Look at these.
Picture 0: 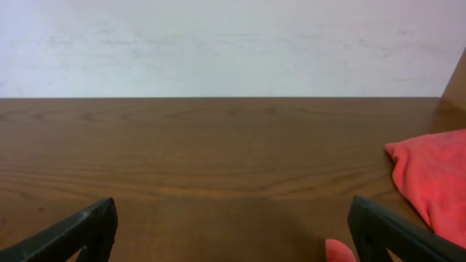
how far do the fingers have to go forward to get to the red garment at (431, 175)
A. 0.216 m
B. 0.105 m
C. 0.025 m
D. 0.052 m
A
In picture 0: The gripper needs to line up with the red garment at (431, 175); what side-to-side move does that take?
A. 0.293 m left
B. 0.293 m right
B
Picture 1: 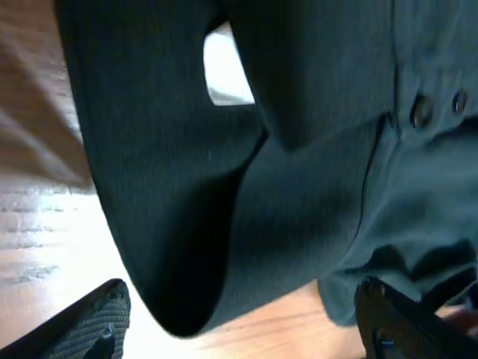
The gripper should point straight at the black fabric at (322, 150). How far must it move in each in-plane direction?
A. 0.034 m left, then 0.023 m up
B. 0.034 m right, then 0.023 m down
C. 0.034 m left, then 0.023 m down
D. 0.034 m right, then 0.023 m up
D
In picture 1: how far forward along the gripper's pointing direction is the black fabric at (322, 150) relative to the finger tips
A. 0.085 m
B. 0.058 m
B
